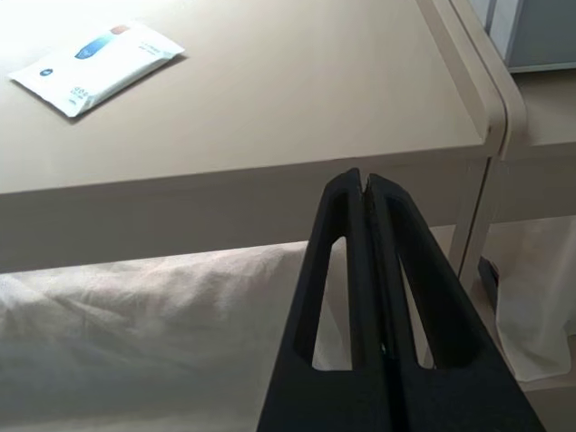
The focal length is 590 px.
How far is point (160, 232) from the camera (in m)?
0.48
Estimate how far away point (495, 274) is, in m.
0.91
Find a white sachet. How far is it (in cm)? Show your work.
Location: (88, 70)
Opposite edges: (40, 96), (160, 35)
Size in pixels = sqrt((160 - 40)^2 + (96 - 35)^2) = 135 px
Actual size ≈ 12.0 cm
Distance from the camera = focal length * actual size / size in pixels = 590 * 12.0 / 135 = 52.4 cm
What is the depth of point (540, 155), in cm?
45.5
